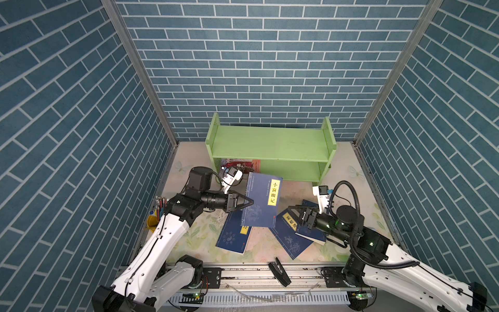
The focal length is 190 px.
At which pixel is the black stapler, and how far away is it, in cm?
(277, 270), 76.0 cm
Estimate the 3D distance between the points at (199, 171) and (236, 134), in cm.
36.3
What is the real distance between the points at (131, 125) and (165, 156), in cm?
35.7
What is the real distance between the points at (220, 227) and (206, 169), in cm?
40.8
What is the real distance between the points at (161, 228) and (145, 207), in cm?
60.4
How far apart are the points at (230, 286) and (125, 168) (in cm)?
64.1
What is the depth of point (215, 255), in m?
0.814
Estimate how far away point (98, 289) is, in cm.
38.1
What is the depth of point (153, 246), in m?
0.442
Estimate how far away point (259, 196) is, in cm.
68.8
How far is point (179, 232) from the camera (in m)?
0.484
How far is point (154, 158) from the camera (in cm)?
105.5
